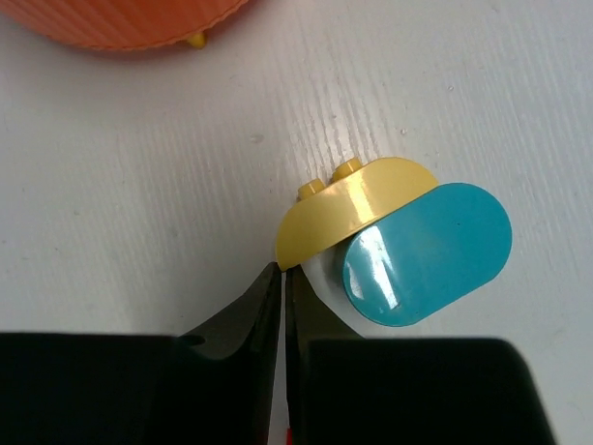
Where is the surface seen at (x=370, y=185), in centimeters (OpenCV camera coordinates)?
(2.5, -1.3, 12.9)

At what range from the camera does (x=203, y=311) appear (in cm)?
16.4

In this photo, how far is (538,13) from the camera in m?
0.161

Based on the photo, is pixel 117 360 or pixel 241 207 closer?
pixel 117 360

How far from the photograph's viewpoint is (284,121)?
0.163 m

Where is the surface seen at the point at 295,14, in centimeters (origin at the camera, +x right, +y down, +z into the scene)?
(0.0, -8.9, 16.2)

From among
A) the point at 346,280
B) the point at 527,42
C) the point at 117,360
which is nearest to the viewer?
the point at 117,360

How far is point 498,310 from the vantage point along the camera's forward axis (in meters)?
0.162

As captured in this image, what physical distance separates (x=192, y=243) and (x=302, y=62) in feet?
0.298

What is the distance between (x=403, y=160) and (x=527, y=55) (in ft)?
0.283

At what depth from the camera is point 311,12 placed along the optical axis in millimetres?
162

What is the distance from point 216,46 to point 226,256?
0.090 m

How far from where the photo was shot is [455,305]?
0.532ft

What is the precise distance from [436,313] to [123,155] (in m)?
0.152

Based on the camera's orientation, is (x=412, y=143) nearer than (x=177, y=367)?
No

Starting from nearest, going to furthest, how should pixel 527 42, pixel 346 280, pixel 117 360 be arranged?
pixel 117 360
pixel 346 280
pixel 527 42

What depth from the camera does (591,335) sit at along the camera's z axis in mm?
161

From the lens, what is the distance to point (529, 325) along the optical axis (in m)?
0.162

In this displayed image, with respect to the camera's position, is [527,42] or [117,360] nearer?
[117,360]

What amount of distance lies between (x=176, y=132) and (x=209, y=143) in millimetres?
15

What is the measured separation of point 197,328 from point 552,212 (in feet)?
0.512

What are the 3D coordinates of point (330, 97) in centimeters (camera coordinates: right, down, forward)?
(1.4, -5.3, 16.2)

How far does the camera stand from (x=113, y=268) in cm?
16.4
